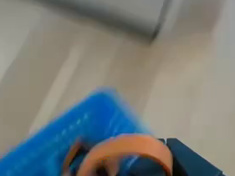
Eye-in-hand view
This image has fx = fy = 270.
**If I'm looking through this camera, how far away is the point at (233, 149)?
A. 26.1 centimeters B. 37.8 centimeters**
A. 26.1 centimeters

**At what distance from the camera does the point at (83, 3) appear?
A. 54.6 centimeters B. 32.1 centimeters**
B. 32.1 centimeters

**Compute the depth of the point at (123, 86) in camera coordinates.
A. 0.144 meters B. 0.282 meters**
B. 0.282 meters

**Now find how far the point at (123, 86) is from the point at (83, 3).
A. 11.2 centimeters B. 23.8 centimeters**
A. 11.2 centimeters

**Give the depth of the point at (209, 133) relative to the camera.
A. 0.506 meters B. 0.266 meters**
B. 0.266 meters

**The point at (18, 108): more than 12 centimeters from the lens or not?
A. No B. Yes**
B. Yes

